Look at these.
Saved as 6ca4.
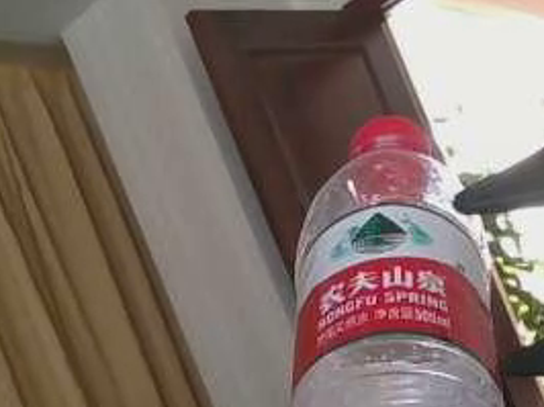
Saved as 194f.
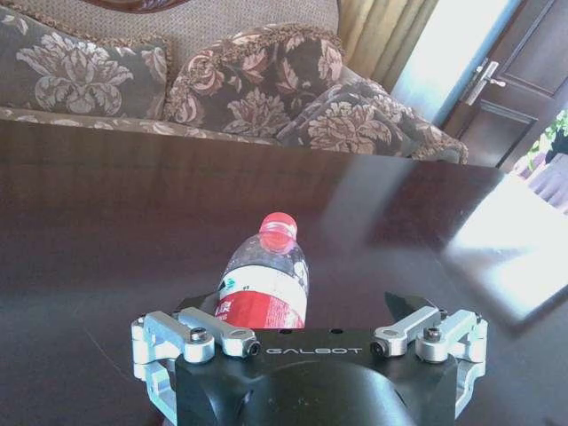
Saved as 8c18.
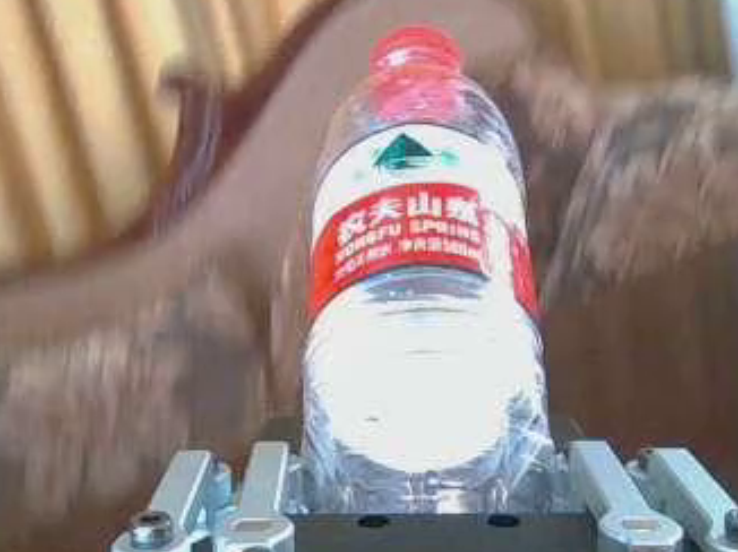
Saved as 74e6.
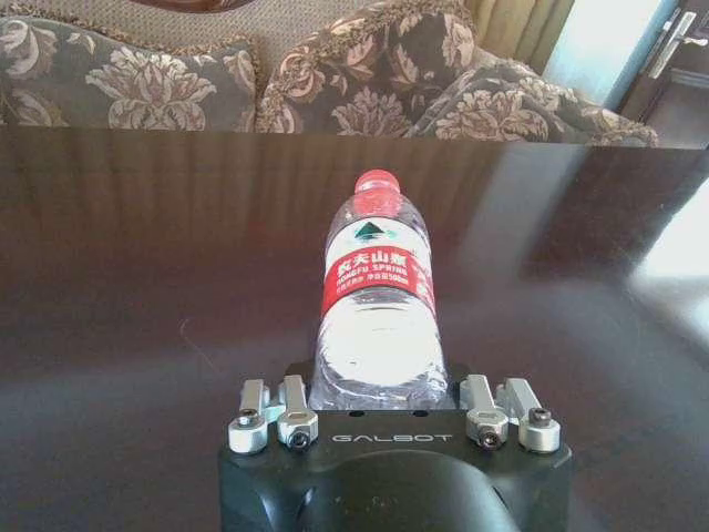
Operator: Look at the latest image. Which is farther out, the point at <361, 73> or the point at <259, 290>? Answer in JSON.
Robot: {"value": "point at <361, 73>"}
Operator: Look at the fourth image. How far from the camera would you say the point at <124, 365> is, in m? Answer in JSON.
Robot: {"value_m": 0.21}
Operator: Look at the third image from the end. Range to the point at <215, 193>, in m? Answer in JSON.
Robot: {"value_m": 0.37}
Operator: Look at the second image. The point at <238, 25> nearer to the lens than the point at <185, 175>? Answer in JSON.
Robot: {"value": false}
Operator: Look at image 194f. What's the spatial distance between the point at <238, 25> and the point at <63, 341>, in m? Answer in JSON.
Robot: {"value_m": 1.49}
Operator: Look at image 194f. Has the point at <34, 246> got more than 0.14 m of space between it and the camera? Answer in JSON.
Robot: {"value": true}
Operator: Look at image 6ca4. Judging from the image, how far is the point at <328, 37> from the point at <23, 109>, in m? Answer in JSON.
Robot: {"value_m": 1.15}
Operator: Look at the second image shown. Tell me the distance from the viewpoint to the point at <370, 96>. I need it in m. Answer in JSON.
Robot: {"value_m": 1.50}
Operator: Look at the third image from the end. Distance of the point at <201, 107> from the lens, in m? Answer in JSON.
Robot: {"value_m": 1.32}
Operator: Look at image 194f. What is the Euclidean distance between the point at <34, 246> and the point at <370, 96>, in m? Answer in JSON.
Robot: {"value_m": 1.47}
